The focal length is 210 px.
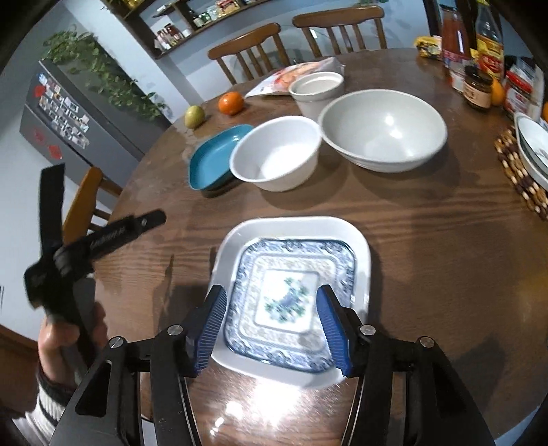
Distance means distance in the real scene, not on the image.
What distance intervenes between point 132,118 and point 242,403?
5.050 feet

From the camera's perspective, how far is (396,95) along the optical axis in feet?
0.609

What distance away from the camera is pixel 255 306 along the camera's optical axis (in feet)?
0.641

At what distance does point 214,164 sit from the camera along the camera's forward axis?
13.62 inches

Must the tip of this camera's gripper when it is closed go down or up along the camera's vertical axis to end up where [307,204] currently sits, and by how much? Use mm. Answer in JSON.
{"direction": "up", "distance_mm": 70}

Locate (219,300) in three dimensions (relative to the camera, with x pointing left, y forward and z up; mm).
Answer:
(28, 105, -34)

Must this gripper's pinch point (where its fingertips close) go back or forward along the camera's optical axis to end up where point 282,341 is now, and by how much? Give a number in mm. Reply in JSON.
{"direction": "forward", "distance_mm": 41}

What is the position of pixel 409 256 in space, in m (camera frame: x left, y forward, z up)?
(-0.125, 0.162, -0.020)

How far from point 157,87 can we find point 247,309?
1.550 meters

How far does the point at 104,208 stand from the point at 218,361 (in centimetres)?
205.8

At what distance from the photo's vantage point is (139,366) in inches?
2.43

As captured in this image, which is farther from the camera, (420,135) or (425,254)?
(420,135)

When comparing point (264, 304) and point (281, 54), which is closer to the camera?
point (264, 304)

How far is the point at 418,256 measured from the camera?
15.8 cm

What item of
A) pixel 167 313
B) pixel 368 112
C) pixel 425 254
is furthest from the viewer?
pixel 167 313

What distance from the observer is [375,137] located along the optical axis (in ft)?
0.742

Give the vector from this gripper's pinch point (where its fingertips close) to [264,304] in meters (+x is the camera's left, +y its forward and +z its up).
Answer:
(0.008, 0.064, -0.029)

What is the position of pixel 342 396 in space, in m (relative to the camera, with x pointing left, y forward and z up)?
(-0.059, 0.130, -0.134)

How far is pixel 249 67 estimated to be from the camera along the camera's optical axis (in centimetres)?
98.7

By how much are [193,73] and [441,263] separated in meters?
1.675

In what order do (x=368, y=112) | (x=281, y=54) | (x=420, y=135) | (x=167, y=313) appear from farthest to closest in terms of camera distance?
(x=281, y=54), (x=167, y=313), (x=368, y=112), (x=420, y=135)

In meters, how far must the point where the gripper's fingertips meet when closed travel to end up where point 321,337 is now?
0.070

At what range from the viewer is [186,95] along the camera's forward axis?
116.0 cm

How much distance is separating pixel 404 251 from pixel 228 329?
0.185m

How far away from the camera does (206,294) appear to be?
0.234 meters

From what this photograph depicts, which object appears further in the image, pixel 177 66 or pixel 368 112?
pixel 177 66

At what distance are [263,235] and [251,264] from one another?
3.3 cm
